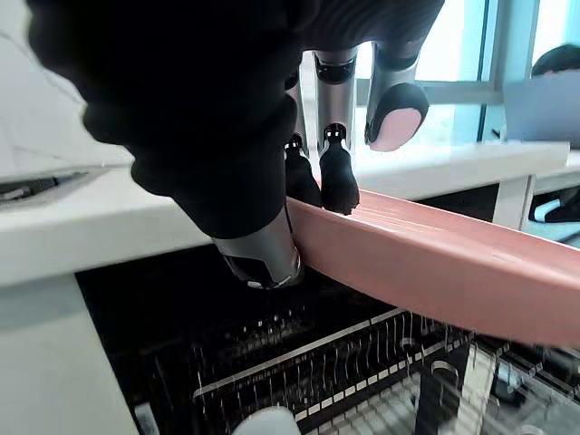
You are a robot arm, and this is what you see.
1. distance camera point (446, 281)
about 7.4 centimeters
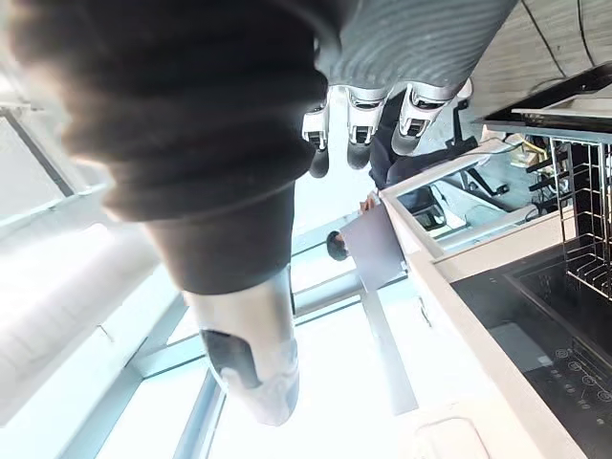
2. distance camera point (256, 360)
about 7.7 centimeters
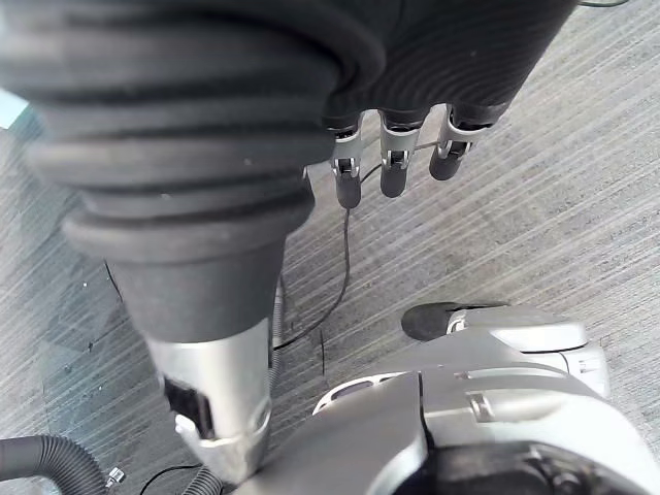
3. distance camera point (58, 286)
about 113.6 centimeters
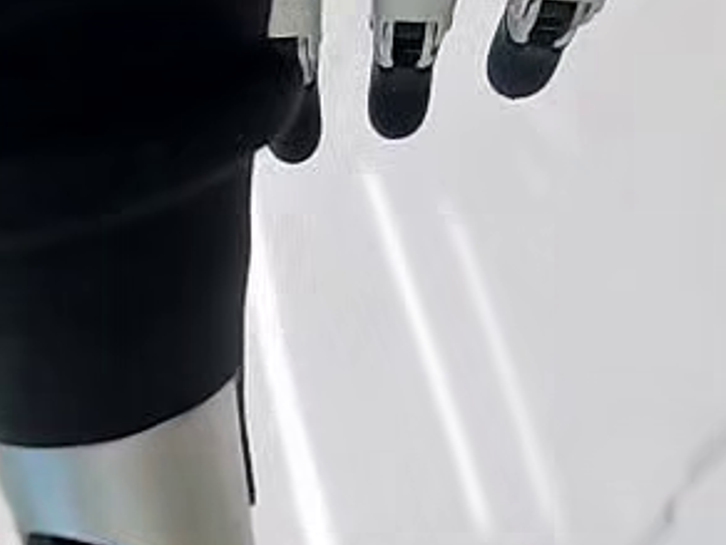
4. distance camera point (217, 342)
about 6.3 centimeters
